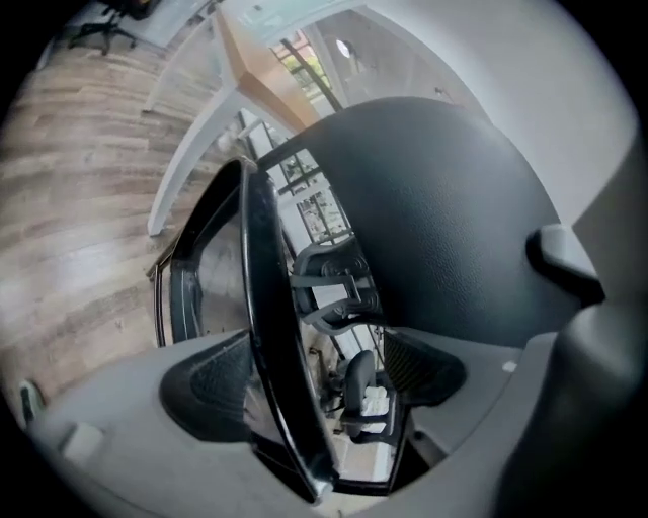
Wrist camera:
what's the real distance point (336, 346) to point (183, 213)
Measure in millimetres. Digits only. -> 1769
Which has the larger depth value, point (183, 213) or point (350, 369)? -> point (350, 369)
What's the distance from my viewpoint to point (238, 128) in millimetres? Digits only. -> 1224
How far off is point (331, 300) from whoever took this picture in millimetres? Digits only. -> 665
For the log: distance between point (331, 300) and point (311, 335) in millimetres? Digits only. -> 834
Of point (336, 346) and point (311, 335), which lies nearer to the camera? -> point (311, 335)
